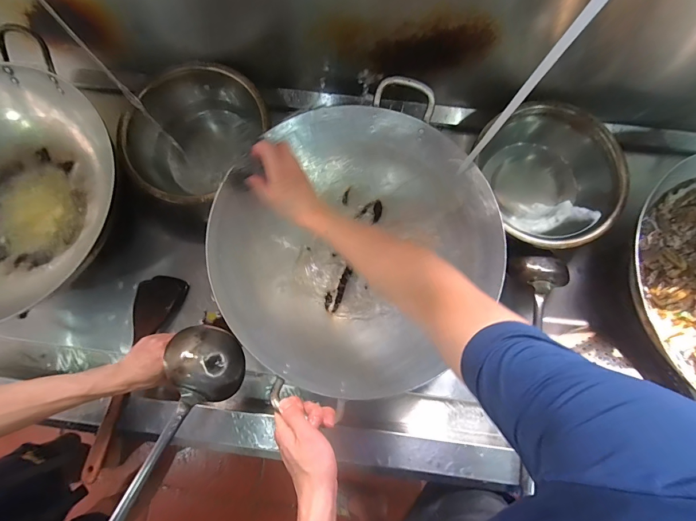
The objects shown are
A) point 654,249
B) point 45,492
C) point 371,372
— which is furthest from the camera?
point 45,492

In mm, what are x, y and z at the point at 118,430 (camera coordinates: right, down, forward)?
(-411, 306, 630)

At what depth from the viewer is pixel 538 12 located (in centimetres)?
75.2

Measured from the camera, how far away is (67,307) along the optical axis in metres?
0.732

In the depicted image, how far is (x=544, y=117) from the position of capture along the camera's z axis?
0.700 metres

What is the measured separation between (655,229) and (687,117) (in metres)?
0.727

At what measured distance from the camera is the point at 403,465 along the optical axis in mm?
625

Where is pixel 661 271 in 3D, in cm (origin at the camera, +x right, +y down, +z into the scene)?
(56.8, 1.9, 63.6)

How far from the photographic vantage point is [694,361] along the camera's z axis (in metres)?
0.600

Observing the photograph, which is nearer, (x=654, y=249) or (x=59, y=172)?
(x=654, y=249)

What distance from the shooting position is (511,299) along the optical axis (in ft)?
2.271

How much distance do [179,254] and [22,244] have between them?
29.7 centimetres

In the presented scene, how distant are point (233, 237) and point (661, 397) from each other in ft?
1.872

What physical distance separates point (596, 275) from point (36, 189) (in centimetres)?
118.2

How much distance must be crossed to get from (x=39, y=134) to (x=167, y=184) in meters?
0.269

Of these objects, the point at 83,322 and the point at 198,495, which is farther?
the point at 198,495

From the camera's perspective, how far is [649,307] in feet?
2.048

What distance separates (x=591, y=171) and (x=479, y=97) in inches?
10.69

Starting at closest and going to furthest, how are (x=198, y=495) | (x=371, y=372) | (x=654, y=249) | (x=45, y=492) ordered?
1. (x=371, y=372)
2. (x=654, y=249)
3. (x=45, y=492)
4. (x=198, y=495)

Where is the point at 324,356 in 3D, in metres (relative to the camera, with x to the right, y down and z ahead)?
(-0.040, 0.164, 0.600)

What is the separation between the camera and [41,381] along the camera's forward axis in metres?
0.518

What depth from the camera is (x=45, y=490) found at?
716 mm

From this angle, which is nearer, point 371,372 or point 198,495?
point 371,372
